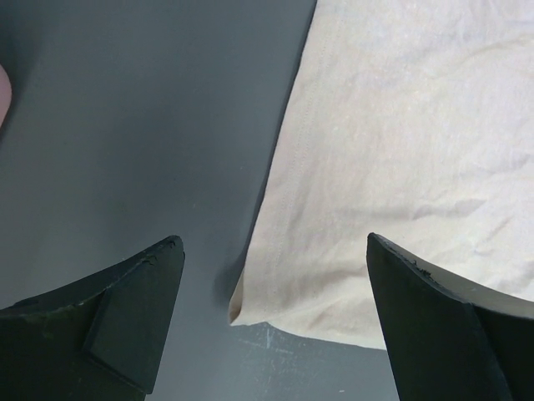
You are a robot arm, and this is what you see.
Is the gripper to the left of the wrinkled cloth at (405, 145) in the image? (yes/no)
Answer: Yes
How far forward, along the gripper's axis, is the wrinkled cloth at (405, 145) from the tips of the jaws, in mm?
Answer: 115 mm or so.
